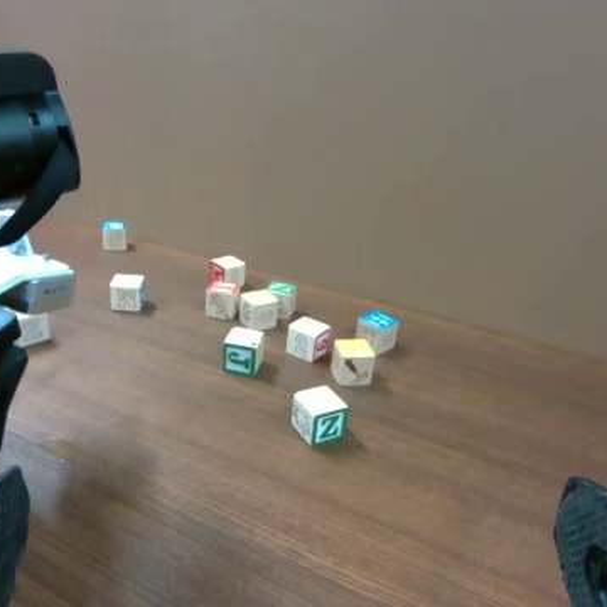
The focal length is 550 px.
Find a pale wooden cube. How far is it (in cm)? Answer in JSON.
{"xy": [319, 413], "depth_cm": 39.0}
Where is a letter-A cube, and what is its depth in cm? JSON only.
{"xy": [243, 343], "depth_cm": 47.1}
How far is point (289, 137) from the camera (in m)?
0.637
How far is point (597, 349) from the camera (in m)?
0.573
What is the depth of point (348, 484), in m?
0.367
